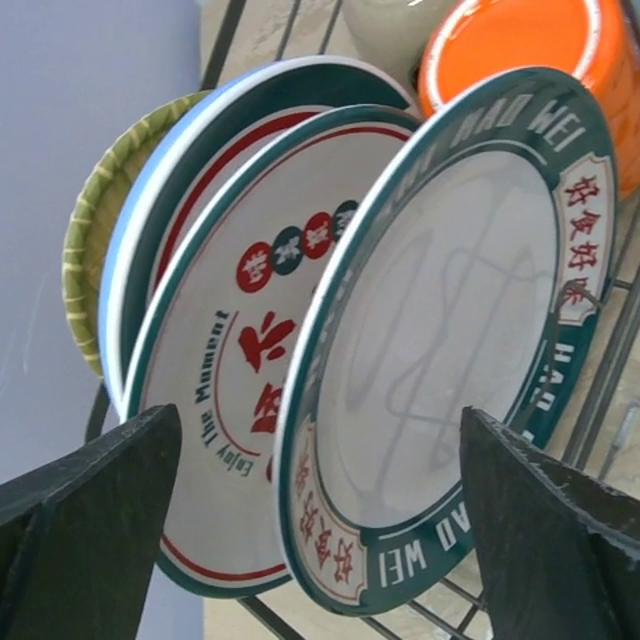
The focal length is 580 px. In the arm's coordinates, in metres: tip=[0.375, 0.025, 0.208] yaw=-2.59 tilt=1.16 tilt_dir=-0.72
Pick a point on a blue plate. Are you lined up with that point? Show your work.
Blue plate: pixel (298, 87)
Going straight down, the gripper lands at: (317, 417)
Gap right in the picture ~ -0.030 m
Gap up in the picture ~ 0.124 m
Picture right, in the arm's axes = (cos(yaw), sin(yaw)) = (cos(-2.59), sin(-2.59)) = (-0.852, -0.524)
Picture up, in the arm's axes = (-sin(yaw), cos(yaw)) = (0.524, -0.852)
Move = gap right * picture right + gap up * picture up = -0.030 * (-0.852, -0.524) + 0.124 * (0.524, -0.852) = (0.091, -0.090) m
New position = tip + move = (0.375, 0.025) + (0.091, -0.090) = (0.466, -0.065) m
Length of the move = sqrt(0.091**2 + (-0.090)**2) = 0.128 m
Lined up (within 0.02 m)? 0.128 >= 0.02, so no
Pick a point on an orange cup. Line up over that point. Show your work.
Orange cup: pixel (498, 36)
Going straight down, the gripper lands at: (317, 417)
Gap right in the picture ~ 0.030 m
Gap up in the picture ~ 0.154 m
Picture right, in the arm's axes = (cos(yaw), sin(yaw)) = (cos(-2.59), sin(-2.59)) = (-0.852, -0.524)
Picture up, in the arm's axes = (-sin(yaw), cos(yaw)) = (0.524, -0.852)
Move = gap right * picture right + gap up * picture up = 0.030 * (-0.852, -0.524) + 0.154 * (0.524, -0.852) = (0.055, -0.147) m
New position = tip + move = (0.375, 0.025) + (0.055, -0.147) = (0.430, -0.122) m
Length of the move = sqrt(0.055**2 + (-0.147)**2) = 0.157 m
Lined up already (within 0.02 m)? 0.157 >= 0.02, so no
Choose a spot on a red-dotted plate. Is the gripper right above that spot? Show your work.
Red-dotted plate: pixel (231, 299)
Going straight down, the gripper lands at: (317, 417)
Gap right in the picture ~ -0.048 m
Gap up in the picture ~ 0.042 m
Picture right, in the arm's axes = (cos(yaw), sin(yaw)) = (cos(-2.59), sin(-2.59)) = (-0.852, -0.524)
Picture up, in the arm's axes = (-sin(yaw), cos(yaw)) = (0.524, -0.852)
Move = gap right * picture right + gap up * picture up = -0.048 * (-0.852, -0.524) + 0.042 * (0.524, -0.852) = (0.063, -0.011) m
New position = tip + move = (0.375, 0.025) + (0.063, -0.011) = (0.438, 0.014) m
Length of the move = sqrt(0.063**2 + (-0.011)**2) = 0.064 m
Lined up (within 0.02 m)? 0.064 >= 0.02, so no
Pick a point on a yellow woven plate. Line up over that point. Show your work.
Yellow woven plate: pixel (108, 183)
Going straight down, the gripper lands at: (317, 417)
Gap right in the picture ~ -0.124 m
Gap up in the picture ~ 0.106 m
Picture right, in the arm's axes = (cos(yaw), sin(yaw)) = (cos(-2.59), sin(-2.59)) = (-0.852, -0.524)
Picture up, in the arm's axes = (-sin(yaw), cos(yaw)) = (0.524, -0.852)
Move = gap right * picture right + gap up * picture up = -0.124 * (-0.852, -0.524) + 0.106 * (0.524, -0.852) = (0.161, -0.025) m
New position = tip + move = (0.375, 0.025) + (0.161, -0.025) = (0.536, 0.000) m
Length of the move = sqrt(0.161**2 + (-0.025)**2) = 0.163 m
Lined up already (within 0.02 m)? 0.163 >= 0.02, so no
